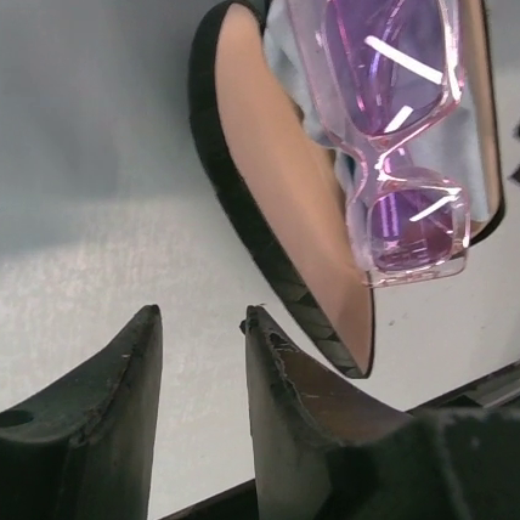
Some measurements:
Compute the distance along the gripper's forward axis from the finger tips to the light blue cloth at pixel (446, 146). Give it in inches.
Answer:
3
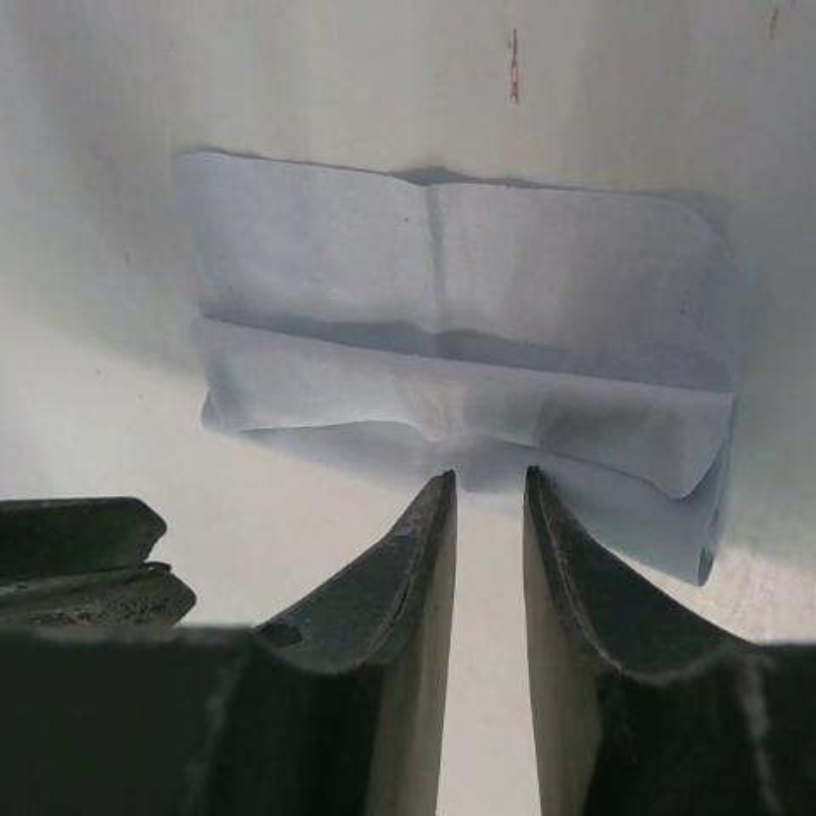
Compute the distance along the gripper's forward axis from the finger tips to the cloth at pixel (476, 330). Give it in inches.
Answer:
1
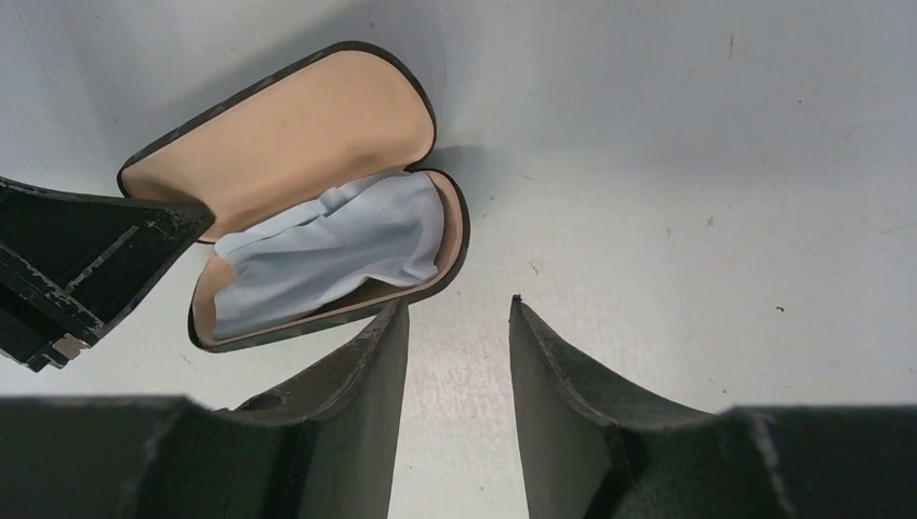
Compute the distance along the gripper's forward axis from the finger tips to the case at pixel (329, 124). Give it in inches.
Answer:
4
